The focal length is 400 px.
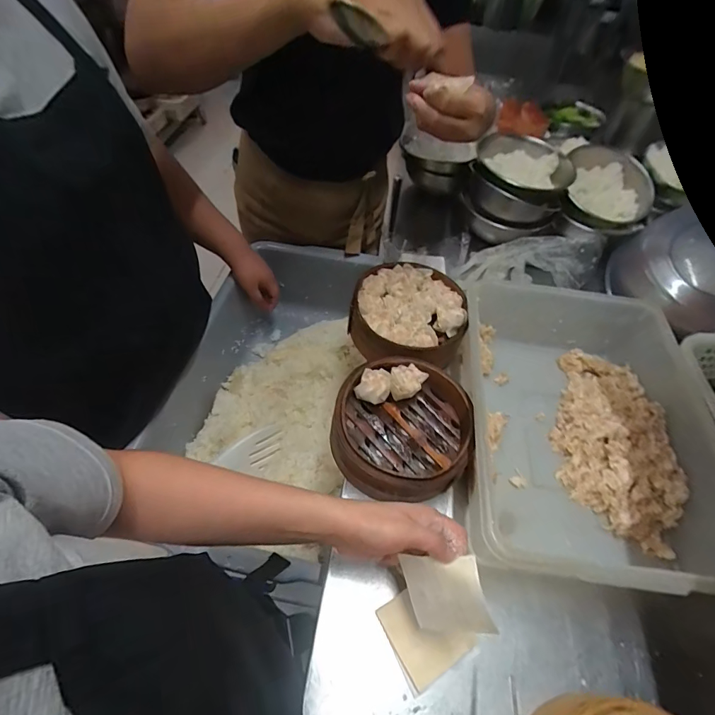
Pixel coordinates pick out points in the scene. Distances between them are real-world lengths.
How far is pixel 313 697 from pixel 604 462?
0.40 meters

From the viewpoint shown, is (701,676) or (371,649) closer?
(371,649)

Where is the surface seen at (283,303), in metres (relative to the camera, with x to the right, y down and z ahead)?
(-0.177, -0.127, 0.945)

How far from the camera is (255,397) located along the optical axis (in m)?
0.75

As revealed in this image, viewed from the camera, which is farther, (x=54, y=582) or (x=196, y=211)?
(x=196, y=211)

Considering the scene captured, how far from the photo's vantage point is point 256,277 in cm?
78.3

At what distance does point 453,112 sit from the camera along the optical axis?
42.1 centimetres

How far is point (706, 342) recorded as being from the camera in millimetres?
508

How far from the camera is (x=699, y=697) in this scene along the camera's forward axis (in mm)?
446

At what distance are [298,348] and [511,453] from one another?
460mm

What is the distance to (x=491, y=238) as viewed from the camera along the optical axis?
0.75 meters

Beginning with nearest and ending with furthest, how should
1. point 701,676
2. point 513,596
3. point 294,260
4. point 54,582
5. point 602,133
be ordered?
point 54,582
point 513,596
point 701,676
point 294,260
point 602,133

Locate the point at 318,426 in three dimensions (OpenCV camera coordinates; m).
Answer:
(-0.072, 0.127, 0.732)

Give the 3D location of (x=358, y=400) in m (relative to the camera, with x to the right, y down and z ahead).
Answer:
(0.001, 0.054, 0.492)

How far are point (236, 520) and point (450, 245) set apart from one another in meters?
0.56

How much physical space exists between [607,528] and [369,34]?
550 millimetres

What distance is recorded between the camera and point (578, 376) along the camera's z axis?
579 mm

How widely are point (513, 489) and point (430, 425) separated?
0.412ft

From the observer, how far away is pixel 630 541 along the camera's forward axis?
452mm

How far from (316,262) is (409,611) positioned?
0.67 m

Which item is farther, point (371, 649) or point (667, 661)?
point (667, 661)

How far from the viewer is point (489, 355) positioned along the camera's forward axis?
574mm

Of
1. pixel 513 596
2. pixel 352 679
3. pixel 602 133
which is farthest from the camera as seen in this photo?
pixel 602 133
